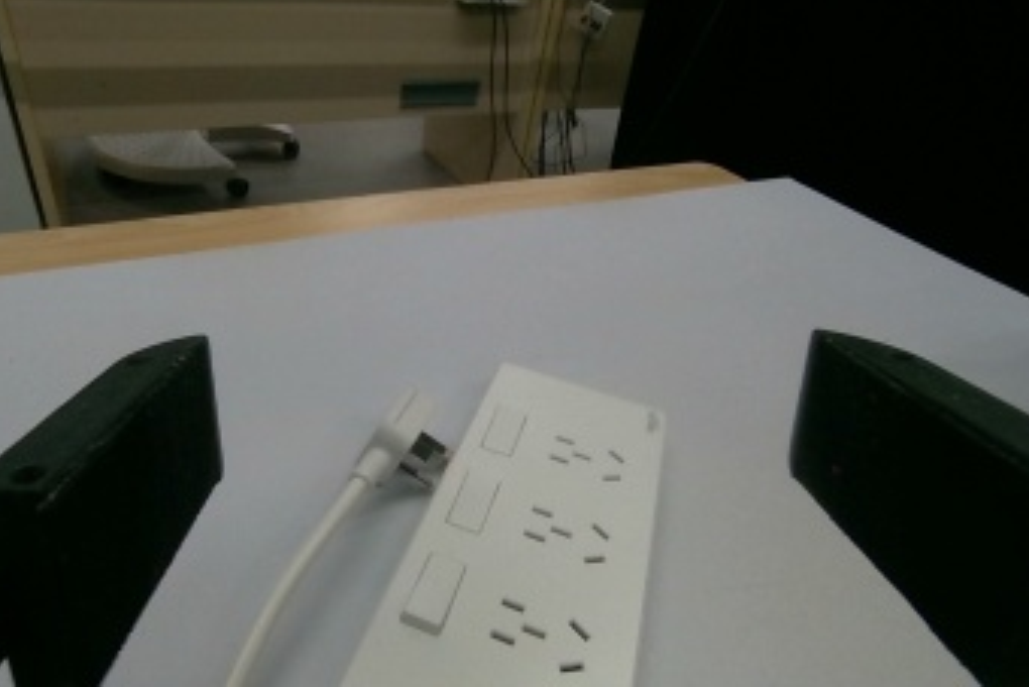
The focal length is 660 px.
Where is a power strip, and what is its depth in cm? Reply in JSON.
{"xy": [509, 606], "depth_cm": 22.5}
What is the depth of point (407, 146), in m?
2.23
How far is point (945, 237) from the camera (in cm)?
92.5
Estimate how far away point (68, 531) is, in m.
0.06
